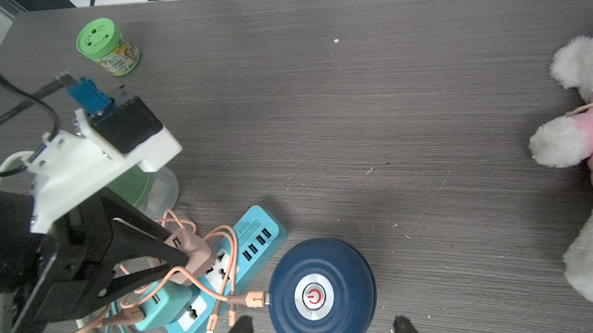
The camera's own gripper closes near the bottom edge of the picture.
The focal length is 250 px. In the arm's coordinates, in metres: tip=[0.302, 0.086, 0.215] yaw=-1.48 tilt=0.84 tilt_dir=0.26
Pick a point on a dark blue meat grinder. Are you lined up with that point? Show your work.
Dark blue meat grinder: pixel (323, 296)
Spot straight below the gripper: (358, 309)
Error right in the picture ≈ -0.025 m
Error up in the picture ≈ 0.007 m
Picture right, in the arm's axes = (cos(yaw), sin(yaw)) = (cos(-1.48), sin(-1.48)) = (0.091, -0.996)
Picture up, in the arm's axes = (-sin(yaw), cos(yaw)) = (0.996, 0.091)
Move = error right * picture right + error up * picture up = -0.025 * (0.091, -0.996) + 0.007 * (0.996, 0.091) = (0.005, 0.026) m
New position = tip + move = (0.302, 0.086) + (0.005, 0.026) = (0.307, 0.112) m
Distance to move = sqrt(0.005^2 + 0.026^2) = 0.026 m
Lined up (within 0.02 m)? 0.026 >= 0.02, so no
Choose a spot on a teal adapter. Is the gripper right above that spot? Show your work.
Teal adapter: pixel (162, 304)
Spot straight below the gripper: (358, 309)
Error right in the picture ≈ -0.185 m
Error up in the picture ≈ -0.003 m
Picture right, in the arm's axes = (cos(yaw), sin(yaw)) = (cos(-1.48), sin(-1.48)) = (0.091, -0.996)
Picture up, in the arm's axes = (-sin(yaw), cos(yaw)) = (0.996, 0.091)
Move = error right * picture right + error up * picture up = -0.185 * (0.091, -0.996) + (-0.003) * (0.996, 0.091) = (-0.020, 0.184) m
New position = tip + move = (0.302, 0.086) + (-0.020, 0.184) = (0.282, 0.270) m
Distance to move = sqrt((-0.020)^2 + 0.184^2) = 0.185 m
Lined up (within 0.02 m)? 0.185 >= 0.02, so no
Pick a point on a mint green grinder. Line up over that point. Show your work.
Mint green grinder: pixel (142, 191)
Spot straight below the gripper: (358, 309)
Error right in the picture ≈ -0.250 m
Error up in the picture ≈ 0.107 m
Picture right, in the arm's axes = (cos(yaw), sin(yaw)) = (cos(-1.48), sin(-1.48)) = (0.091, -0.996)
Picture up, in the arm's axes = (-sin(yaw), cos(yaw)) = (0.996, 0.091)
Move = error right * picture right + error up * picture up = -0.250 * (0.091, -0.996) + 0.107 * (0.996, 0.091) = (0.084, 0.259) m
New position = tip + move = (0.302, 0.086) + (0.084, 0.259) = (0.386, 0.345) m
Distance to move = sqrt(0.084^2 + 0.259^2) = 0.272 m
Already lined up (within 0.02 m)? 0.272 >= 0.02, so no
